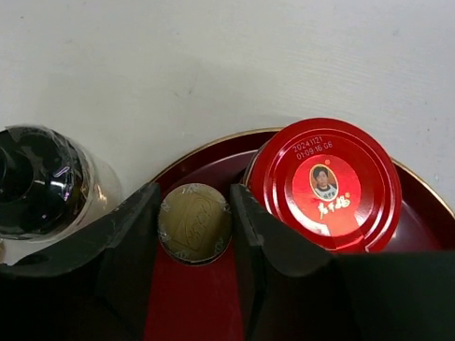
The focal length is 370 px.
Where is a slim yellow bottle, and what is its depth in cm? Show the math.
Location: (194, 223)
Edges: (194, 183), (194, 264)
Apparent span = 264 - 183 = 81 px
True span ≈ 3.0 cm
Depth = focal length * true span / apparent span = 370 * 3.0 / 81 = 13.7 cm
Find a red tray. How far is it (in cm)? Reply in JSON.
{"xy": [426, 223], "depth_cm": 28.9}
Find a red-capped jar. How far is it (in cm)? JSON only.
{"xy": [323, 183], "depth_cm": 15.5}
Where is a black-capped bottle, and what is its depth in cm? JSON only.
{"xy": [17, 179], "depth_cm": 15.3}
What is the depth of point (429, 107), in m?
0.32
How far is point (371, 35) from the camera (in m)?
0.33
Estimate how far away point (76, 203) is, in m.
0.18
